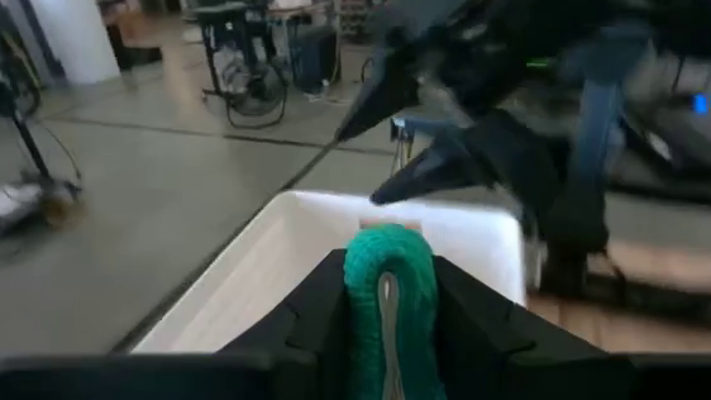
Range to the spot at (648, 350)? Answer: about 56.4 cm
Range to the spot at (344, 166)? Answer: about 311.5 cm
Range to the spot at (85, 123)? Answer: about 411.2 cm
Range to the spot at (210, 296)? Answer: about 38.7 cm
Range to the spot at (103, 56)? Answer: about 506.5 cm
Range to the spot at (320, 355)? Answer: about 6.1 cm
